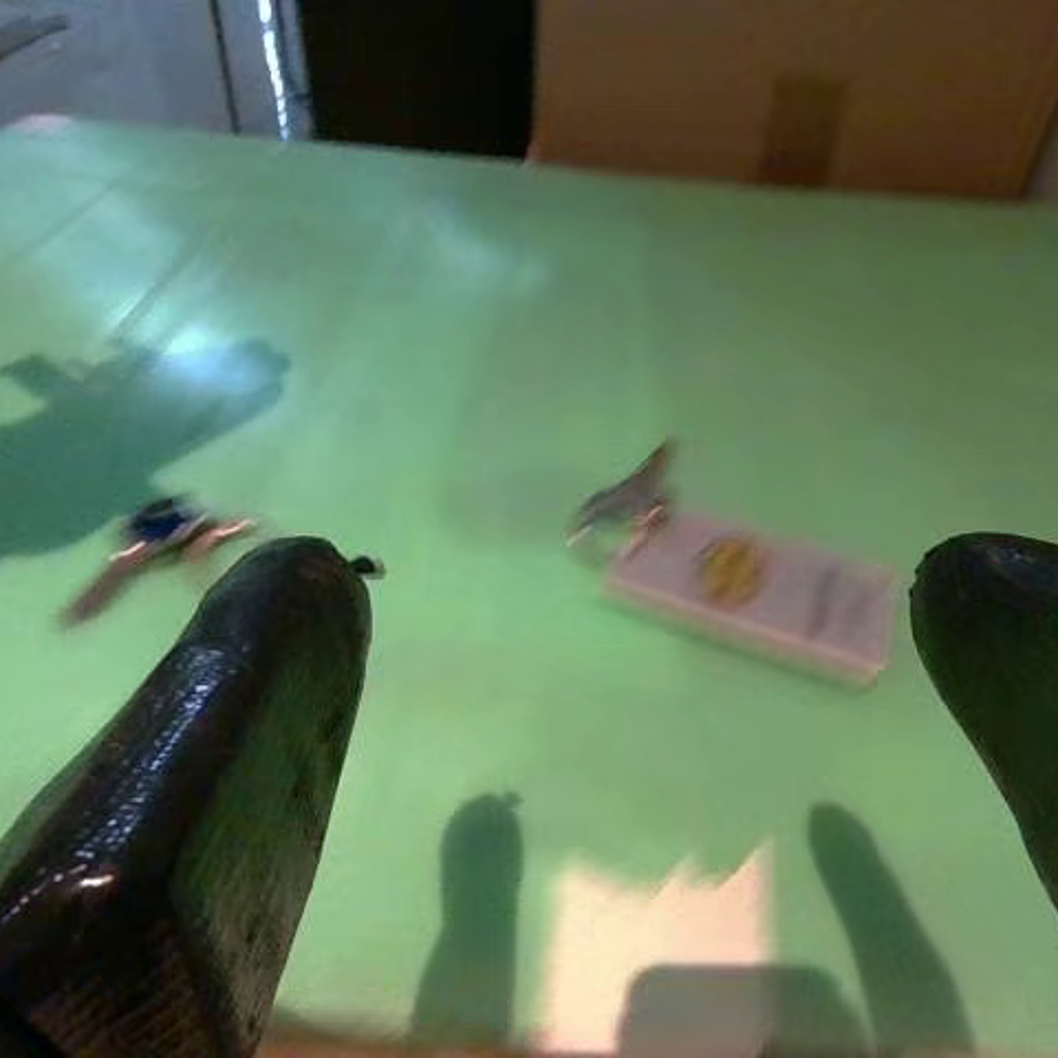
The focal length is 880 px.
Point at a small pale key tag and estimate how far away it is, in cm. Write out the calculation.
Location: (803, 605)
Edges: (629, 550), (892, 632)
Size in pixels = √((892 - 629)² + (632 - 550)²) = 275 px
Real size ≈ 8.4 cm
Depth = focal length × real size / size in pixels = 880 × 8.4 / 275 = 26.9 cm
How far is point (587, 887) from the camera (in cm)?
19.9
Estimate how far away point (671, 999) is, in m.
0.183
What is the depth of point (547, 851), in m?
0.204
